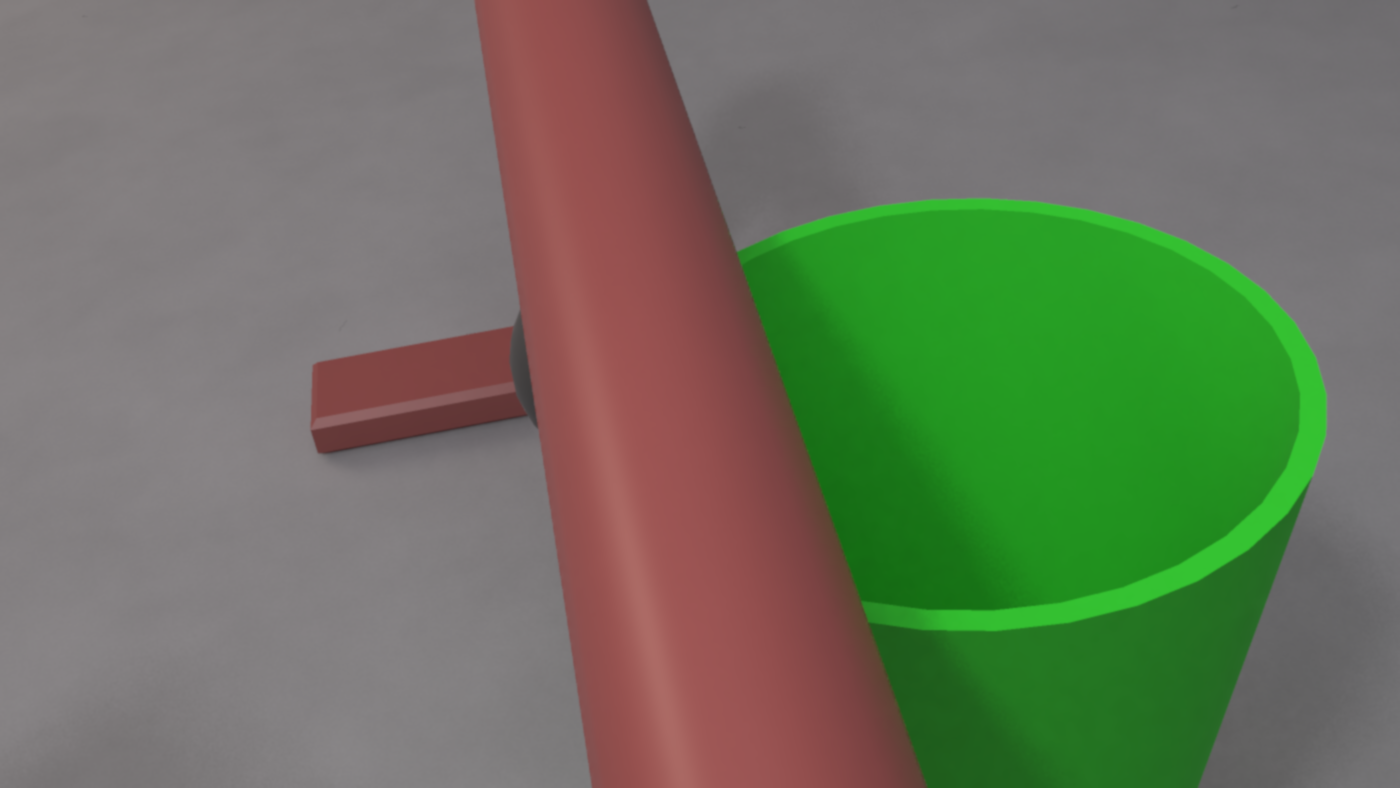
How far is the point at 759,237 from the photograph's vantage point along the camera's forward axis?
1.672ft

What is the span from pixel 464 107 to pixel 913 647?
0.454 meters

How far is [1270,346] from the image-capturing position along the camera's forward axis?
21.2cm

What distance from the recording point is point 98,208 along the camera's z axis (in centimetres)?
56.9

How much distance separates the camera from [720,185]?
53.7 centimetres

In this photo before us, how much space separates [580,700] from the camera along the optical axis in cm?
14.7

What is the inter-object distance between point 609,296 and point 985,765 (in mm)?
70

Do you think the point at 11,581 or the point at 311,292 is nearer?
the point at 11,581

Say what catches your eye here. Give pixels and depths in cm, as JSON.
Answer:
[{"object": "cup", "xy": [1045, 474], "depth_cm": 25.8}]

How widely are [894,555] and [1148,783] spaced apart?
7.1 centimetres

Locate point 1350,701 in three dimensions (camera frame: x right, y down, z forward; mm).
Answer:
(134, 63, 344)

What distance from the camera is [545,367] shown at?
0.582 feet

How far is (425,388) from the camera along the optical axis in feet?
1.461

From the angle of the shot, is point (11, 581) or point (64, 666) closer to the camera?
point (64, 666)

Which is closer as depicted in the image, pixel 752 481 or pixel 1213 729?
pixel 752 481

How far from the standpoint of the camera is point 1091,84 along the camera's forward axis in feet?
1.849

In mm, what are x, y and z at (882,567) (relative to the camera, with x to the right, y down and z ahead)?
(30, 28, 270)

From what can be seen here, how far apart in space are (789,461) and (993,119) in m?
0.415
